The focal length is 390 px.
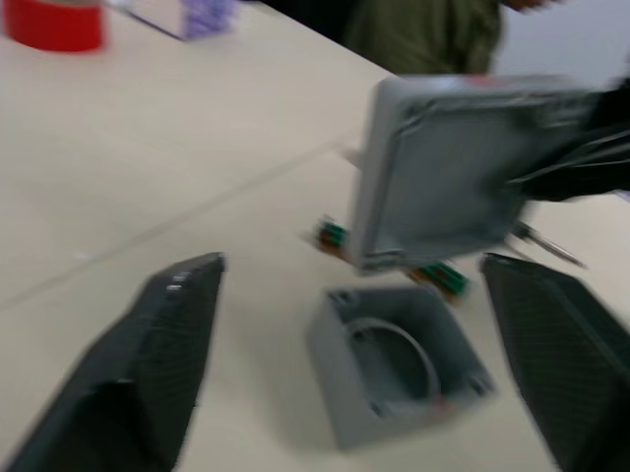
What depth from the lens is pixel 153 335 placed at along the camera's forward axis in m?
0.062

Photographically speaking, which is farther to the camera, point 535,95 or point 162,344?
point 535,95

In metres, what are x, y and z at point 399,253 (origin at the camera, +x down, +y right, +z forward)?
(0.009, 0.040, 0.184)

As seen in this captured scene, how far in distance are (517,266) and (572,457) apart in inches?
1.45

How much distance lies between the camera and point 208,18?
0.543 meters

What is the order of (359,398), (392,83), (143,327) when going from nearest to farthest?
(143,327)
(392,83)
(359,398)

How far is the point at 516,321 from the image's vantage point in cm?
8.4

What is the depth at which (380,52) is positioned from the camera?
33.84 inches

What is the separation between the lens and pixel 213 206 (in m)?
0.304

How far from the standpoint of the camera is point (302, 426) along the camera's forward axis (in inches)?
7.79

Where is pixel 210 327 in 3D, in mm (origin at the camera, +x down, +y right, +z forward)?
(21, -24, 89)

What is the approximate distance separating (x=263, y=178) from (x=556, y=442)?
0.305m

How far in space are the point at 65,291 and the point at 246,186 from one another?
159mm

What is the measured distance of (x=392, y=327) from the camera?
235 millimetres

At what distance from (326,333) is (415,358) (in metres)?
0.060

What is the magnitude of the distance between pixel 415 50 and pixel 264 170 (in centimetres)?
65.3

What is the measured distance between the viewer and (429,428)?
207 millimetres

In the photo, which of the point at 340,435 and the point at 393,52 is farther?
the point at 393,52

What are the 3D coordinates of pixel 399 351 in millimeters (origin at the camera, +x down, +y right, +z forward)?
(70, 51, 233)

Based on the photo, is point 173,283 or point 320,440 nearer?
point 173,283

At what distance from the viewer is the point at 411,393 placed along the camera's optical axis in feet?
0.708

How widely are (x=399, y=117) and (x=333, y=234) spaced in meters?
0.174

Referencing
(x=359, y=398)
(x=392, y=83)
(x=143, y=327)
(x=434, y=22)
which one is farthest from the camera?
(x=434, y=22)
